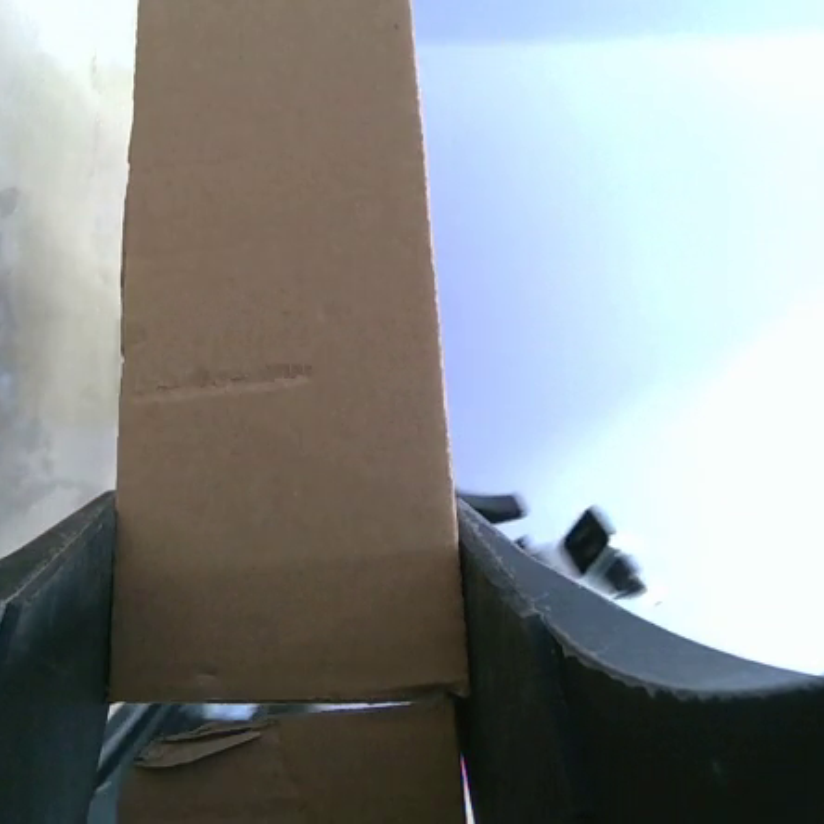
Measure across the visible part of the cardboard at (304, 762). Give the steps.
Actual span ~ 5.0 cm
Edge pixels: (143, 762), (459, 762)
Span in pixels = 459 - 143 = 316 px
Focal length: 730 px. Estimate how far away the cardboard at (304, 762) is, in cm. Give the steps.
Distance from the camera = focal length * actual span / span in pixels = 730 * 5.0 / 316 = 11.6 cm
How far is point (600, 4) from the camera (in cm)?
82.5
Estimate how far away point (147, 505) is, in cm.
12.3
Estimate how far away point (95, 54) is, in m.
0.450
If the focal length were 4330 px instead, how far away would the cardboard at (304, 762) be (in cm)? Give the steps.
Distance from the camera = focal length * actual span / span in pixels = 4330 * 5.0 / 316 = 68.5 cm
